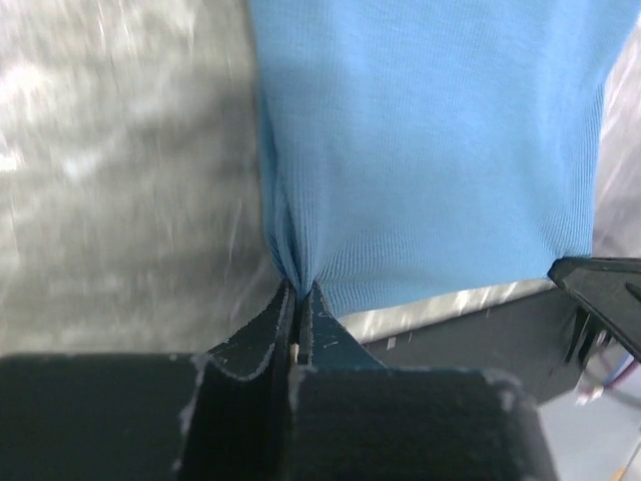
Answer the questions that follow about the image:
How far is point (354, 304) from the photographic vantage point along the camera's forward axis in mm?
178

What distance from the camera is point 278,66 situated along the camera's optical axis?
0.414ft

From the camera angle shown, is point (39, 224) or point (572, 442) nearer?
point (39, 224)

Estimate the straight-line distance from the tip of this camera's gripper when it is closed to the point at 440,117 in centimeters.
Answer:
9.4

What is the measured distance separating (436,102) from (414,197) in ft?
0.134

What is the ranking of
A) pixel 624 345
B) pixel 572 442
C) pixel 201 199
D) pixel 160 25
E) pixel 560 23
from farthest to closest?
pixel 572 442 > pixel 624 345 > pixel 560 23 > pixel 201 199 > pixel 160 25

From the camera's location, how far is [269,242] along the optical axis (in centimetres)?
14.7

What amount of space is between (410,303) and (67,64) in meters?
0.176

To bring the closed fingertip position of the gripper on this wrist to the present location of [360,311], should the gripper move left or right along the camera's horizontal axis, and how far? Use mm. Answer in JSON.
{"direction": "right", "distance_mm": 25}

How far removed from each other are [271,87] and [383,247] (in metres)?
0.080

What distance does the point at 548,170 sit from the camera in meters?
0.205

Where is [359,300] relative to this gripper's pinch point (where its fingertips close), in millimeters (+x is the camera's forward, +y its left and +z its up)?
(29, -24, -8)

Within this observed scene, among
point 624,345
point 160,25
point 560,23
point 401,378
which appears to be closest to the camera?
point 401,378

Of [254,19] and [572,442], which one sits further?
[572,442]

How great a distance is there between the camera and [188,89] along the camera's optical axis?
0.118 metres

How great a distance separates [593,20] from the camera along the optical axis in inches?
7.56

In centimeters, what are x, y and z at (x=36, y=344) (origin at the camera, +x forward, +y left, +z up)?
(12.4, 9.1, -3.2)

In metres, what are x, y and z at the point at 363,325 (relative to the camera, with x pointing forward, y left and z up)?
(0.197, -0.022, -0.041)

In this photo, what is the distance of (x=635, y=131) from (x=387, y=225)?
0.690 feet

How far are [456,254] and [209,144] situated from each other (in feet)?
0.429

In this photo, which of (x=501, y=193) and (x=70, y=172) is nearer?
(x=70, y=172)

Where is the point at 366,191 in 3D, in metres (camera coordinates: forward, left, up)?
(0.161, -0.019, 0.021)

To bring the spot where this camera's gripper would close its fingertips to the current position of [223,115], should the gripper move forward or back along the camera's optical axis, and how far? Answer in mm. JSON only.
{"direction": "back", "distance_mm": 23}

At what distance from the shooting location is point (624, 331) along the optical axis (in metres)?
0.203

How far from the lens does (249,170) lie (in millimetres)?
137

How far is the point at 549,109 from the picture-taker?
196 mm

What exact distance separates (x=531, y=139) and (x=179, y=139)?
167mm
